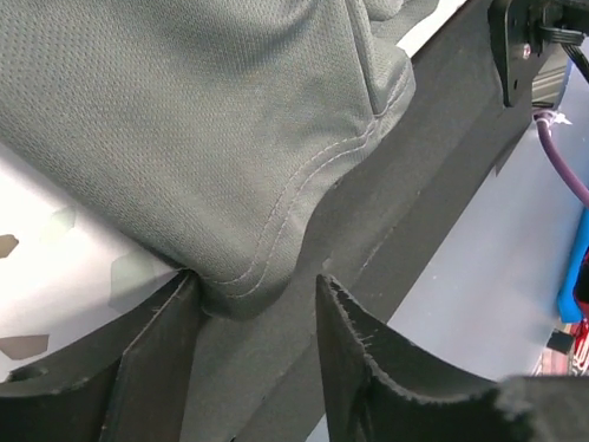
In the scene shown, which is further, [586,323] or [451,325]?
[586,323]

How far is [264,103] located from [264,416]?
12.7 cm

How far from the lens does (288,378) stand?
0.198 m

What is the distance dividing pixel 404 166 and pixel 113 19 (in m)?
0.157

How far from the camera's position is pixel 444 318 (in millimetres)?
317

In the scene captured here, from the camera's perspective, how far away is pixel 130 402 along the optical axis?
0.075 meters

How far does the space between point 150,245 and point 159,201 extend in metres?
0.014

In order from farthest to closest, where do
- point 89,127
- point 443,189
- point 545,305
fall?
1. point 545,305
2. point 443,189
3. point 89,127

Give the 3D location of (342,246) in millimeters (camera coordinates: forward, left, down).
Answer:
(205, -21, 11)

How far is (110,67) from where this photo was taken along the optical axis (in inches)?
4.24

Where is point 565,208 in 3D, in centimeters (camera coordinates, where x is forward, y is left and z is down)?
(51.6, -30.2, -1.4)

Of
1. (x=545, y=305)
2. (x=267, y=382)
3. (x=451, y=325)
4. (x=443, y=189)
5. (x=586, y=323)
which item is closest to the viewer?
(x=267, y=382)

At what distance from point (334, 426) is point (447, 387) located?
0.039 m

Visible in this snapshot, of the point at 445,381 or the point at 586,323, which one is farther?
the point at 586,323

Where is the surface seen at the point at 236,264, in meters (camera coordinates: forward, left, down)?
(0.145, 0.018, 0.013)

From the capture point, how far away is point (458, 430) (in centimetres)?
4.0

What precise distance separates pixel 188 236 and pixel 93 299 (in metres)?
0.031

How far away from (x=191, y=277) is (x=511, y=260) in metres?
0.348

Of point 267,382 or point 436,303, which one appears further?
point 436,303

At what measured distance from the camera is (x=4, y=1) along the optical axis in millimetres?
89

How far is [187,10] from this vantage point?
0.116 meters

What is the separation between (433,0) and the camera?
0.201 meters

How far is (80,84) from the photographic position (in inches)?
4.08
